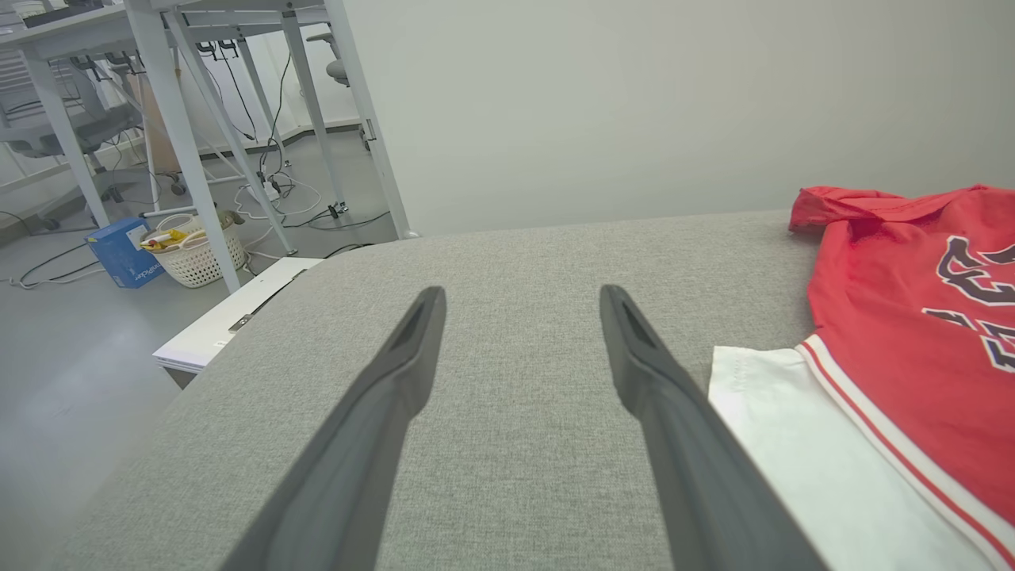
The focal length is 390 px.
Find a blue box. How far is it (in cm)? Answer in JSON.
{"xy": [132, 266], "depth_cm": 122.9}
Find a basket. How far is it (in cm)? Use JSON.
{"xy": [188, 262], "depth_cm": 114.6}
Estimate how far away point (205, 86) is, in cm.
105.0
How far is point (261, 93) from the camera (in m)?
2.066
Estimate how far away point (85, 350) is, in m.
1.029
